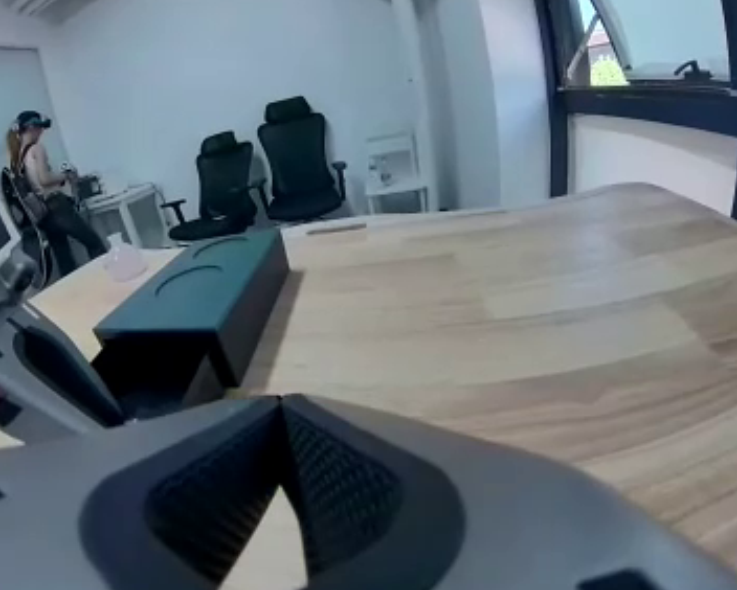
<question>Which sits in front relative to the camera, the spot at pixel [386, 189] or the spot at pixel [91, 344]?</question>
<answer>Pretty sure it's the spot at pixel [91, 344].</answer>
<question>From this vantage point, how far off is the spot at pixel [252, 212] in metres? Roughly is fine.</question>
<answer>Approximately 2.1 m.</answer>
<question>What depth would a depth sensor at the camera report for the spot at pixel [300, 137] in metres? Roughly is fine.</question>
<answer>Its depth is about 2.1 m.</answer>
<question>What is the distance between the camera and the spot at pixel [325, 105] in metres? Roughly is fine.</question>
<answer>Roughly 2.1 m.</answer>
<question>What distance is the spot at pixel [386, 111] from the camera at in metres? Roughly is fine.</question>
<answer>2.2 m or so.</answer>
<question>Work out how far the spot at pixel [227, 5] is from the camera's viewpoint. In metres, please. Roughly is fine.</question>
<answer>Approximately 1.6 m.</answer>
